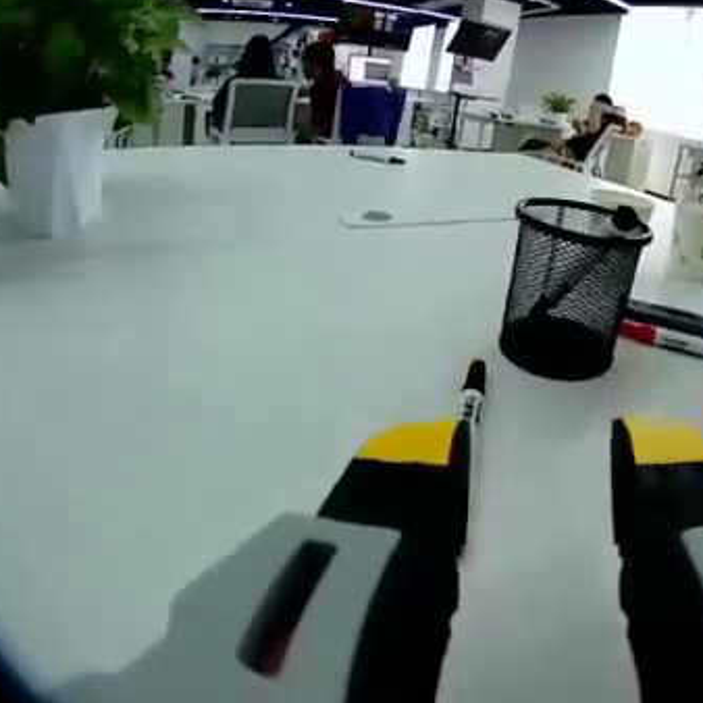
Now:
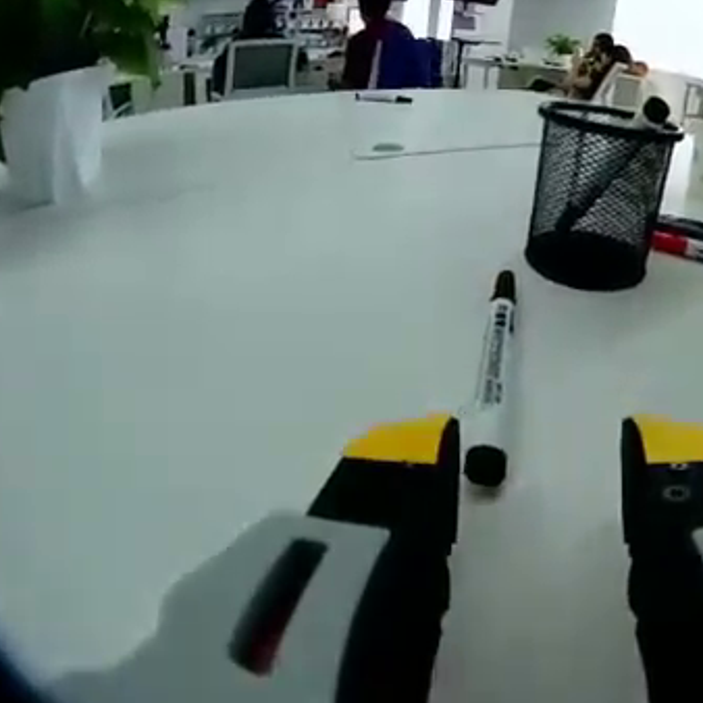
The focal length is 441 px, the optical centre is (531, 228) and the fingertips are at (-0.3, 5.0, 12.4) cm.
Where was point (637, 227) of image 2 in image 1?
[604, 322]
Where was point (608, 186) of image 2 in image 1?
[577, 282]
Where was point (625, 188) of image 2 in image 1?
[593, 284]
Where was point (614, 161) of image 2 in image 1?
[584, 259]
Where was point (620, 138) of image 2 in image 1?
[588, 244]
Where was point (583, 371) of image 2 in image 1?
[545, 459]
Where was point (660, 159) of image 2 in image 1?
[627, 260]
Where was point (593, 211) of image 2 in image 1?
[563, 303]
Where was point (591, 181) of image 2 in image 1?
[561, 278]
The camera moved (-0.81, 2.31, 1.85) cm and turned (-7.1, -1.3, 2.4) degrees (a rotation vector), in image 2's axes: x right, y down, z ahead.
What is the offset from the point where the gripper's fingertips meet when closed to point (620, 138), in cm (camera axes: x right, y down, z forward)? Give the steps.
Match in image 1: (588, 244)
Lens distortion: small
With the camera's turn undone = (588, 244) rotated by (7.1, 1.3, -2.4) degrees = (598, 187)
Disparity in y = 187 - 138 = 49 px
Pixels from centre = 187 - 228 = -41 px
Depth = (focal length * move down - pixels from centre * move ahead) / disparity = (441 * 2.31 - (-41) * 1.85) / 49 = (1018.71 - (-75.85)) / 49 = 1094.56 / 49 = 22.3 cm
Right of the camera ≈ 4.7 cm
Down from the camera ≈ -4.7 cm
Offset = (right, down, depth) - fingertips = (4.7, -4.7, 22.3) - (-0.3, 5.0, 12.4) = (5.0, -9.7, 9.9) cm
Between the fingers? no
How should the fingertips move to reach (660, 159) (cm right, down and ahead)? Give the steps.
Match in image 1: (627, 260)
Lens distortion: too large to triangulate
Depth ≈ 23.5 cm
Right of the camera ≈ 7.2 cm
Down from the camera ≈ -3.9 cm
Offset = (right, down, depth) - fingertips = (7.2, -3.9, 23.5) - (-0.3, 5.0, 12.4) = (7.5, -8.9, 11.1) cm
Between the fingers? no
